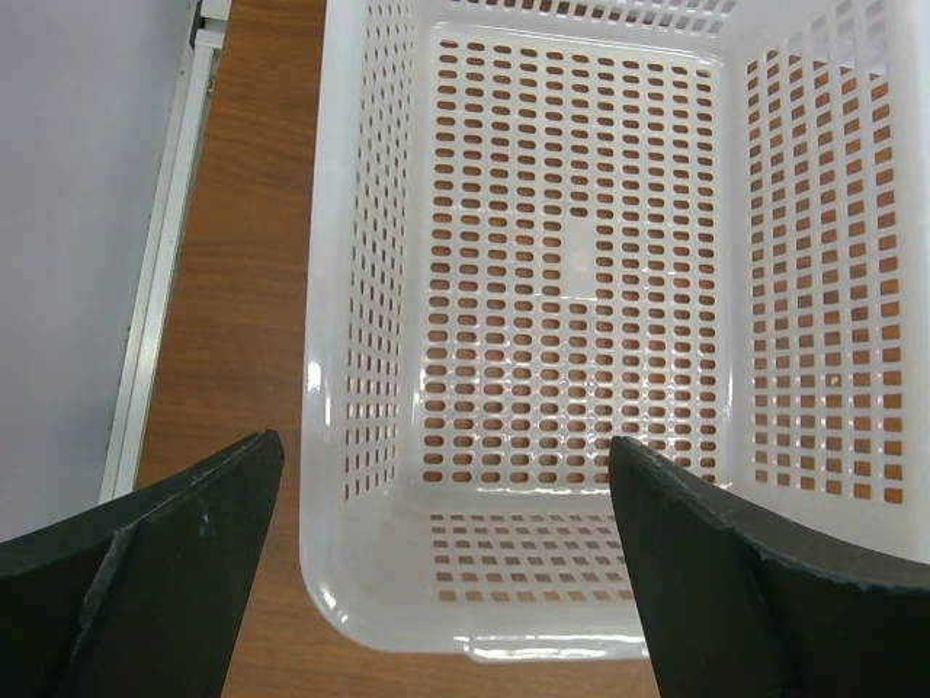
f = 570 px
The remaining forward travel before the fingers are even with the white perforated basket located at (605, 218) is 0.199 meters.
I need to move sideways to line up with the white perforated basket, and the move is 0.086 meters right.
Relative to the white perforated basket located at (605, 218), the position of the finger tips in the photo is lower.
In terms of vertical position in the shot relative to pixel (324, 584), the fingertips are further up.
